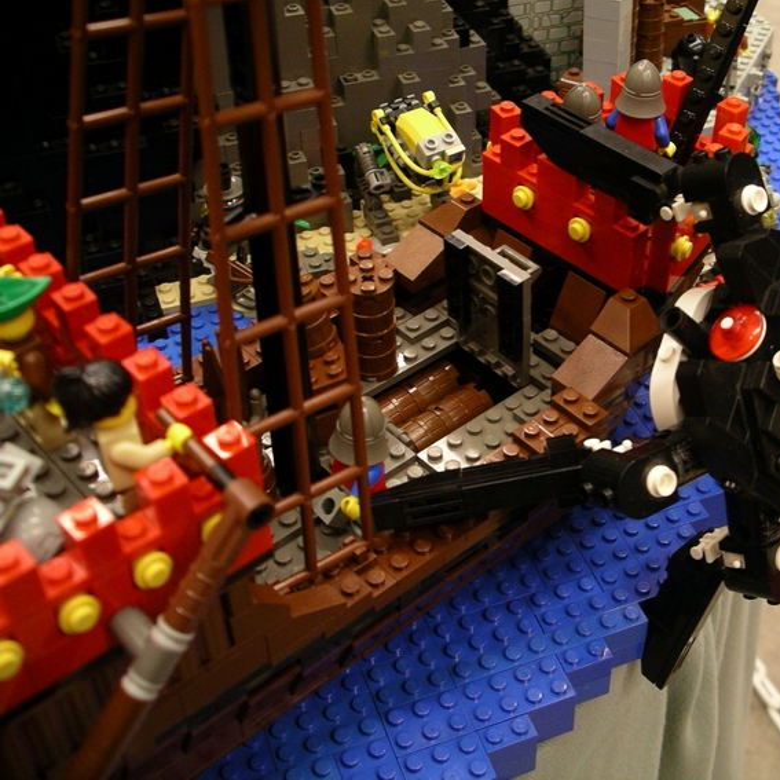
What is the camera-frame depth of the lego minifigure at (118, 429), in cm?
25.2
